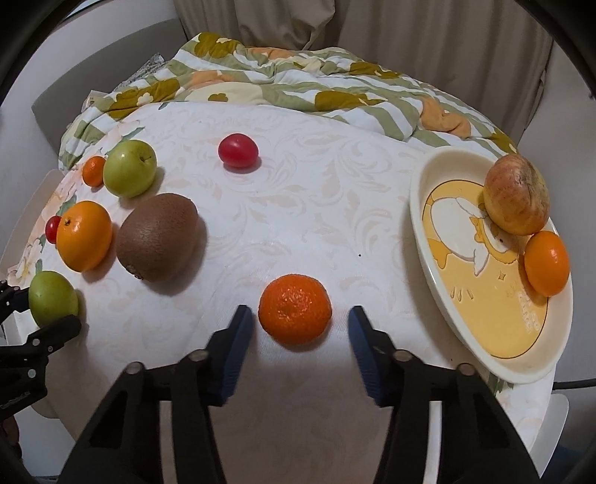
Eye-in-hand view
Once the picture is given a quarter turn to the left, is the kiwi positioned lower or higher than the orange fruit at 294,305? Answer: Lower
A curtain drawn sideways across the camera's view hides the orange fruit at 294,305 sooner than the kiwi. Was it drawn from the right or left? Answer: Right
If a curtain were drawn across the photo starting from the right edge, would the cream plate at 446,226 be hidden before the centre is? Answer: Yes
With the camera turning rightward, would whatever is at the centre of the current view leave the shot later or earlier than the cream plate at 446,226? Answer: Earlier
